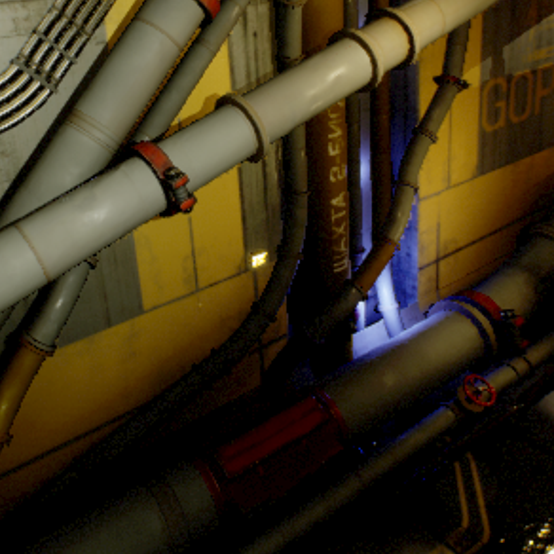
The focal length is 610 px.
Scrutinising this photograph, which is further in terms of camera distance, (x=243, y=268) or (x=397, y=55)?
(x=243, y=268)

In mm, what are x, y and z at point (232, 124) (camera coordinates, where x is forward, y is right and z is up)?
(4798, -364, 1252)

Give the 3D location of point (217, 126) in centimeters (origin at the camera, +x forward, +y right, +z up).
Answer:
(476, -48, 123)

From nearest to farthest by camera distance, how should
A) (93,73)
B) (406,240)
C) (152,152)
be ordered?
(152,152) < (93,73) < (406,240)

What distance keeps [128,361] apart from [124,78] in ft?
10.1

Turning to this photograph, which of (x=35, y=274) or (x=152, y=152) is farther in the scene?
(x=152, y=152)

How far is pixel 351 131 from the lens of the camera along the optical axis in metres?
7.46

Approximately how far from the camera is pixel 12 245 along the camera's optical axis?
13.2 ft

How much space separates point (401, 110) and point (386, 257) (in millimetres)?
2159

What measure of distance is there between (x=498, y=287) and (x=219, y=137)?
5390 millimetres

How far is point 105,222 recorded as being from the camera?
14.2 ft

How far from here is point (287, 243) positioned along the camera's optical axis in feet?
23.1

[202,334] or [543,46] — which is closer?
[202,334]

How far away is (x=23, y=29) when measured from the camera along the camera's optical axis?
451 cm

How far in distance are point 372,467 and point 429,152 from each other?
4.11 metres

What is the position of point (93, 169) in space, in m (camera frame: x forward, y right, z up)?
(4.62, -1.46, 0.85)

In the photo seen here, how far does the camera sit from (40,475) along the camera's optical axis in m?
6.23

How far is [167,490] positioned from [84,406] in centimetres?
115

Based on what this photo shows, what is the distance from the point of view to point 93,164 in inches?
181

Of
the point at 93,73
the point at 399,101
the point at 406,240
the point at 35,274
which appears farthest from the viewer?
the point at 406,240

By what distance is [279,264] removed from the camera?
7.10m

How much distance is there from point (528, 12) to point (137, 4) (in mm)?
6451

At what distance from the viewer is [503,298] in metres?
8.65
